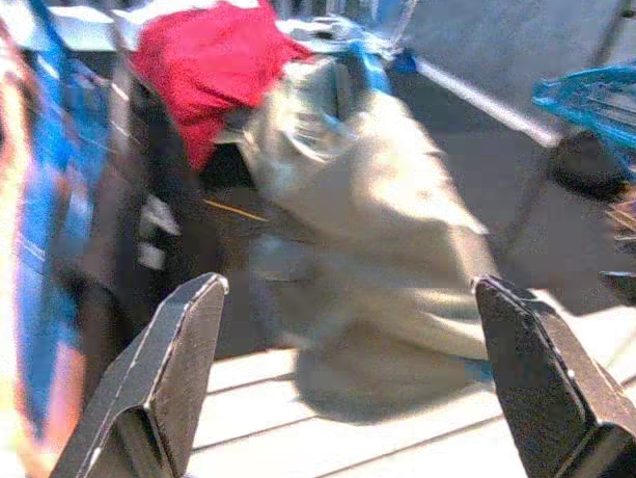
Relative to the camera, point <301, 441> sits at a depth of 0.863 meters.
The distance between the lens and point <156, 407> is 0.069 meters.
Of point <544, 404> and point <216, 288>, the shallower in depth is point <544, 404>.
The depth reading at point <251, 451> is 0.841 meters.
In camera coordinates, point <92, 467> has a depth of 0.061 meters.
